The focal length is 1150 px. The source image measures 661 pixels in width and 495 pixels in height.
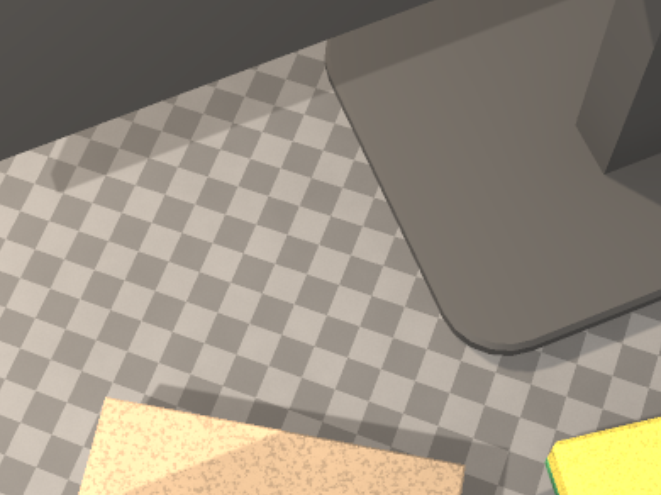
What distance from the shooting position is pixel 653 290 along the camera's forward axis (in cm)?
44.9

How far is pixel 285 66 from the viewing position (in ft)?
1.668

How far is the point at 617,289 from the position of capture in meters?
0.450

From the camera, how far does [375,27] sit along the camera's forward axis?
1.651 ft

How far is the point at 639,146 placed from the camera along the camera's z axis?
459mm

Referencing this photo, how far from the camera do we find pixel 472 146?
0.477 metres

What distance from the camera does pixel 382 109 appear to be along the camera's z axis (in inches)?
19.14
